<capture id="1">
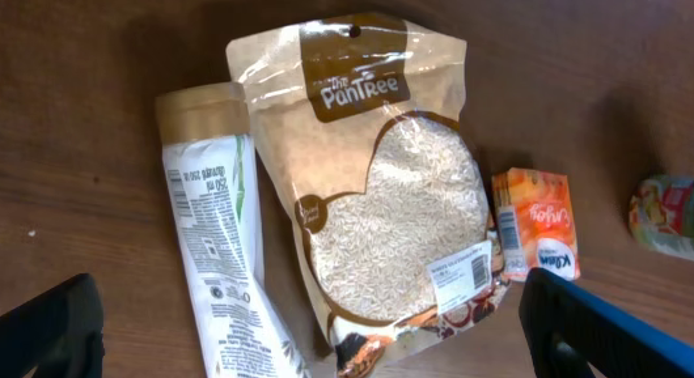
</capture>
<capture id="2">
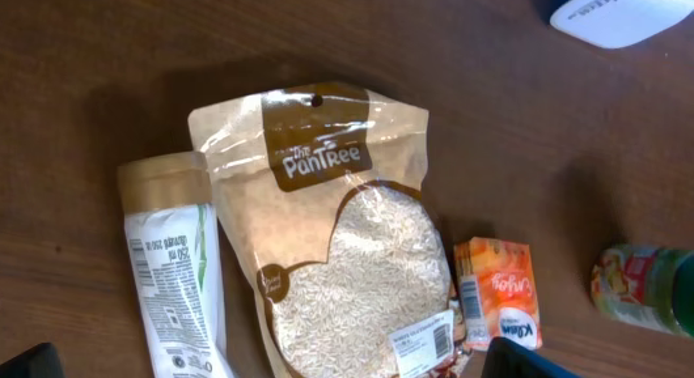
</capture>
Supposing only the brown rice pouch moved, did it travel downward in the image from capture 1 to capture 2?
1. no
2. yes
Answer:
2
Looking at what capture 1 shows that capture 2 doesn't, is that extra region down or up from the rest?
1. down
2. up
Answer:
1
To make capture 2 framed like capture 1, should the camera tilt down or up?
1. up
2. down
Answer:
2
